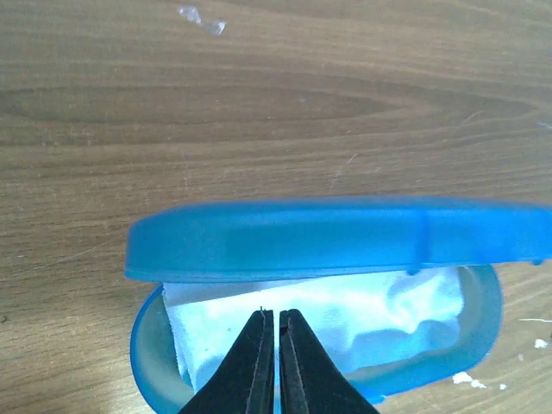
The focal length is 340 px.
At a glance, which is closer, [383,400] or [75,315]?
[75,315]

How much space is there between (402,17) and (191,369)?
0.598 feet

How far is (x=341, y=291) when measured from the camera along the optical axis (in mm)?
141

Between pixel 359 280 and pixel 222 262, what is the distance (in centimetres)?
7.5

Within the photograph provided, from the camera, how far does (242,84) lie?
135 millimetres

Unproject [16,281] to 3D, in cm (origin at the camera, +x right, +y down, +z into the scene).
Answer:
(-8.4, 2.3, 10.8)

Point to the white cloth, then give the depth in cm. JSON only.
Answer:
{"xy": [361, 315], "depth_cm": 14.8}

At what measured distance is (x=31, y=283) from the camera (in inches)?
4.33

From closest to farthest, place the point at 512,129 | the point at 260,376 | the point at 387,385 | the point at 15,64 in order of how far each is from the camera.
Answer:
the point at 260,376
the point at 15,64
the point at 387,385
the point at 512,129

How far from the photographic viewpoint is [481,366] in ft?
0.616

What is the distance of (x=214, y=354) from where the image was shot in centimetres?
12.1

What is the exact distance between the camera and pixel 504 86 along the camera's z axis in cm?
19.2

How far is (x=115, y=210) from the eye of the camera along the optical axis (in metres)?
0.119

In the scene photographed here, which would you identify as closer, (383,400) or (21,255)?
(21,255)

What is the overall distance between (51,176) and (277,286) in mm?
87

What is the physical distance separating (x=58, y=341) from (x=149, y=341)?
1.17 inches

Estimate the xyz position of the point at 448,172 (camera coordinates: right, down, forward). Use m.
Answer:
(0.091, -0.020, 0.176)

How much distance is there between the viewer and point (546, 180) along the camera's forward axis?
0.678 ft
